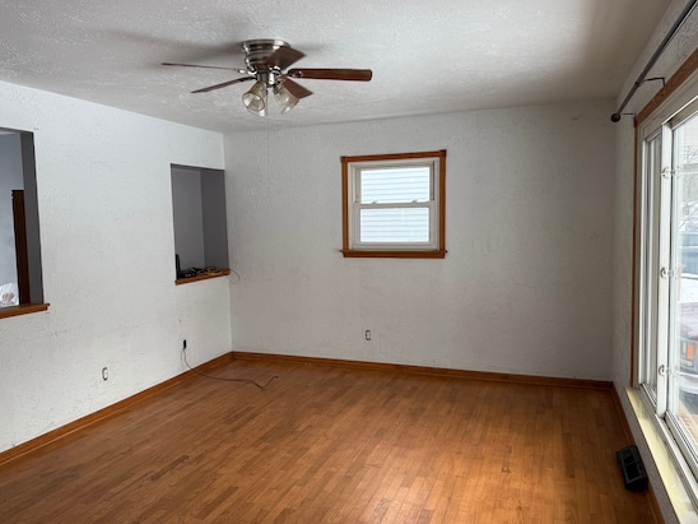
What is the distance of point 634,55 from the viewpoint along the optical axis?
3.13 m

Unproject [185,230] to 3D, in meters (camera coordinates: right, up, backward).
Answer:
(-1.78, 0.35, -5.79)

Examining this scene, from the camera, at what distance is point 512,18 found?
8.14 feet

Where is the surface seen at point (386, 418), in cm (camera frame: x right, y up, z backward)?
(28, -116, -402)

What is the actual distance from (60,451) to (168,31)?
108 inches

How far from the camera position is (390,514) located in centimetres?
272

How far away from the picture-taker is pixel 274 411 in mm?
4189

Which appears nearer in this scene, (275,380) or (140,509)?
(140,509)

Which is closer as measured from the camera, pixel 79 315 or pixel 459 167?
pixel 79 315

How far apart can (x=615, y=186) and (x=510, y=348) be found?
1602mm

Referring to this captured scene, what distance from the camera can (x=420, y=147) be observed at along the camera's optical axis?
4932 millimetres

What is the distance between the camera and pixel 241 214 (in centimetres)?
562

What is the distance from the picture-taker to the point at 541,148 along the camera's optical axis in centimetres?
457

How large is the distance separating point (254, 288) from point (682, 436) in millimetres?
4039

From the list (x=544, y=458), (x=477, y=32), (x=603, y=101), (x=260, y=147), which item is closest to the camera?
(x=477, y=32)

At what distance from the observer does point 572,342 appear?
4646mm

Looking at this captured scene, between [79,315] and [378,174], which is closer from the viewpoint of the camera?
[79,315]

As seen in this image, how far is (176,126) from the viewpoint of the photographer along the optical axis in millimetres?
4852

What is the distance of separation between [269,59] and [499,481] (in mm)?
2597

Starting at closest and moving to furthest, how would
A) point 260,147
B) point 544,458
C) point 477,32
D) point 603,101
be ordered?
point 477,32, point 544,458, point 603,101, point 260,147

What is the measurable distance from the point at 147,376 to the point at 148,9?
127 inches

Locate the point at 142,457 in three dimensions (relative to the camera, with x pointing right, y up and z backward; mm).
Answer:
(-1320, -1241, -3393)

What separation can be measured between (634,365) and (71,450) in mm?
3680
